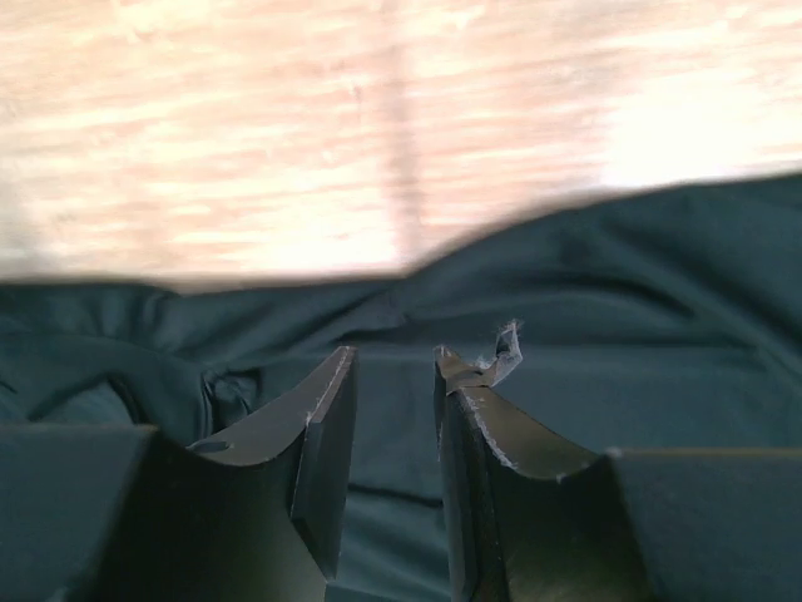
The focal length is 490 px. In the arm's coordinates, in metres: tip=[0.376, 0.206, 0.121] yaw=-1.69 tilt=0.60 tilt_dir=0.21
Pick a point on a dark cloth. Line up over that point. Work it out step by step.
Dark cloth: at (656, 301)
Where the gripper would land: (442, 273)
Gap right in the picture ≈ 0.103 m
Gap up in the picture ≈ -0.007 m
Picture right, in the arm's axes = (cos(yaw), sin(yaw)) = (cos(-1.69), sin(-1.69)) = (-0.119, -0.993)
Picture up, in the arm's axes = (-sin(yaw), cos(yaw)) = (0.993, -0.119)
Move = gap right * picture right + gap up * picture up = 0.103 * (-0.119, -0.993) + (-0.007) * (0.993, -0.119) = (-0.019, -0.101) m
New position = tip + move = (0.376, 0.206) + (-0.019, -0.101) = (0.357, 0.105) m
Distance to move = sqrt((-0.019)^2 + (-0.101)^2) = 0.103 m
Lined up before the move (within 0.02 m)? 0.103 >= 0.02, so no
